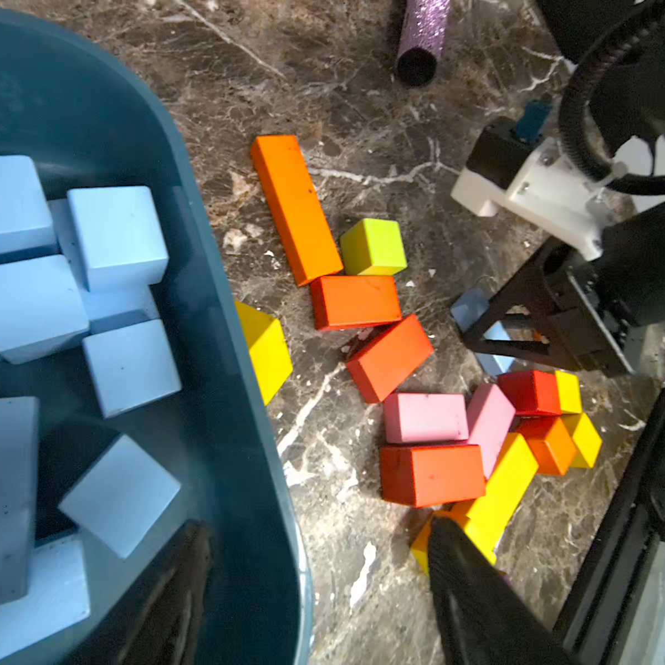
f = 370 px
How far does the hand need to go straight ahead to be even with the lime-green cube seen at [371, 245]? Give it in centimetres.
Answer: 16.6cm
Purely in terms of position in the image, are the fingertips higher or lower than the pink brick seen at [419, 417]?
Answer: lower
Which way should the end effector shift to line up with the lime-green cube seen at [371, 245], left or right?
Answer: right
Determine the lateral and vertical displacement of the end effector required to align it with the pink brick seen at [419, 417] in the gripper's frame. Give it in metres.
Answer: 0.069m right; 0.071m down
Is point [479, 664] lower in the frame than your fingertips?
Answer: yes
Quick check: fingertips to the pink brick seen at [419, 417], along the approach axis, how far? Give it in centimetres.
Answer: 12.6cm
